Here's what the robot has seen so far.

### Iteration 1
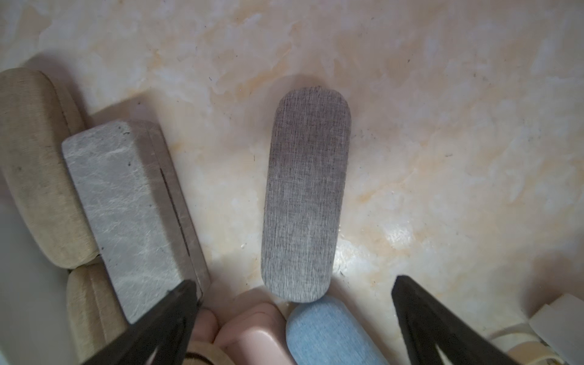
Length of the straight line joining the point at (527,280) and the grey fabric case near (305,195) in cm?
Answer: 21.3 centimeters.
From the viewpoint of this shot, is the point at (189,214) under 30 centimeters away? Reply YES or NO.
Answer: YES.
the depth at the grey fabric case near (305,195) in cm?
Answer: 15.6 centimeters.
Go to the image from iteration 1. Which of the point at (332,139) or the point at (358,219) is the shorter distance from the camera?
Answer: The point at (332,139).
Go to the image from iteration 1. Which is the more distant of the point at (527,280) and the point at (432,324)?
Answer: The point at (527,280).

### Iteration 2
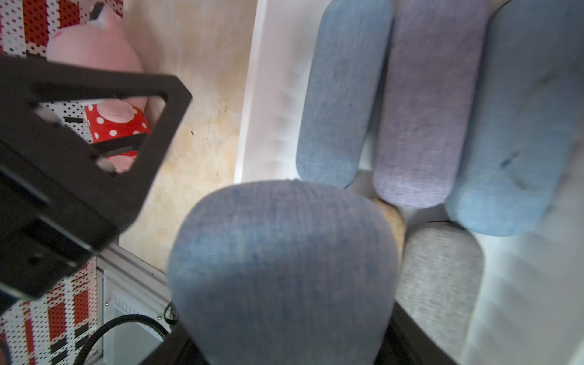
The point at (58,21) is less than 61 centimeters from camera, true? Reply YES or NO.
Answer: YES.
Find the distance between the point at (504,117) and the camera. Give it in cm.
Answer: 13.9 centimeters.
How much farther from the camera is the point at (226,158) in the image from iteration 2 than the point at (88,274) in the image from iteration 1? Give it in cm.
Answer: 8.5 centimeters.
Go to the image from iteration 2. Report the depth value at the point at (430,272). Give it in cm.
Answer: 16.9 centimeters.
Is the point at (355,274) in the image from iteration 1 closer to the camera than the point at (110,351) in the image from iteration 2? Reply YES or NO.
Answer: YES.
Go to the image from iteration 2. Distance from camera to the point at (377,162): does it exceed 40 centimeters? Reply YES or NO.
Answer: NO.
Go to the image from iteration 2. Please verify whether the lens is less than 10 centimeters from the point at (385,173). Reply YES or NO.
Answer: NO.
